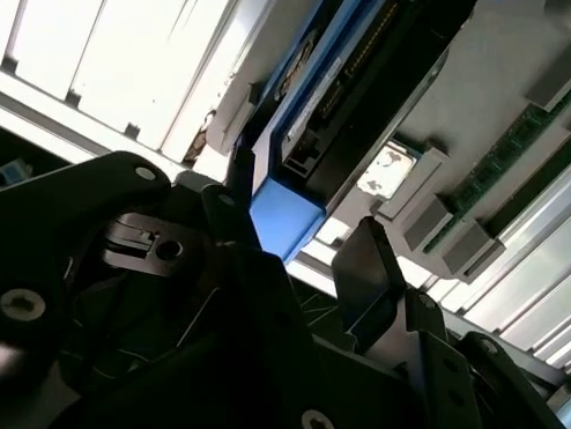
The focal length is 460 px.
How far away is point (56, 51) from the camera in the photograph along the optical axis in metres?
0.263

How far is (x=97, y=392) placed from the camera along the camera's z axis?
62 millimetres

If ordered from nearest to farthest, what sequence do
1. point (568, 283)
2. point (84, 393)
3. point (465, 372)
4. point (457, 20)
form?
1. point (84, 393)
2. point (465, 372)
3. point (457, 20)
4. point (568, 283)

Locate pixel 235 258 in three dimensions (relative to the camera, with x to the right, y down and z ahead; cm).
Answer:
(-1.0, 0.9, 9.1)

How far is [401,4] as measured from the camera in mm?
116

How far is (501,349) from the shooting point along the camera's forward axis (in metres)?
0.120

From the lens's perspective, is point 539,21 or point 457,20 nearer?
point 457,20

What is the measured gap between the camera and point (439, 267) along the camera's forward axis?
0.331 meters

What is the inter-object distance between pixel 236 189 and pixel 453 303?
0.905 ft

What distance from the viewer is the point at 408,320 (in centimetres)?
11.1

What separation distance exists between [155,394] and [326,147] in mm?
86

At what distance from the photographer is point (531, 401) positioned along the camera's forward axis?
0.102 metres

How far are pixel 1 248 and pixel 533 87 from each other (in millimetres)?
289

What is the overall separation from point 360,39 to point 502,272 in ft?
0.910

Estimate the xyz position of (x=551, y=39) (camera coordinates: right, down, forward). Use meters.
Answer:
(0.148, -0.097, 0.264)

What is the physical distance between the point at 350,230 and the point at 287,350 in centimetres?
25.4

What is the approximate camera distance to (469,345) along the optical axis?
0.385 ft

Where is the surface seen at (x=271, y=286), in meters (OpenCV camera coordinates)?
(-0.003, 0.014, 0.087)

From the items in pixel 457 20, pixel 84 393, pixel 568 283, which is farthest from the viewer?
pixel 568 283

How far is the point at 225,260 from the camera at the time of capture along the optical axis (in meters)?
0.093

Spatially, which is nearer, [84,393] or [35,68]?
[84,393]

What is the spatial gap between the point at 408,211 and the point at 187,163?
14.7 cm

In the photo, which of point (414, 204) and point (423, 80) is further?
point (414, 204)
